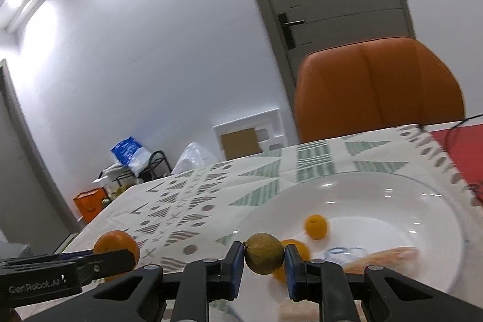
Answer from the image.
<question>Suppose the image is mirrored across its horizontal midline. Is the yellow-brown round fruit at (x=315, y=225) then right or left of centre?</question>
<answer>right</answer>
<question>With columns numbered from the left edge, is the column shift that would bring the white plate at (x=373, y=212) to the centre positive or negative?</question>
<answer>negative</answer>
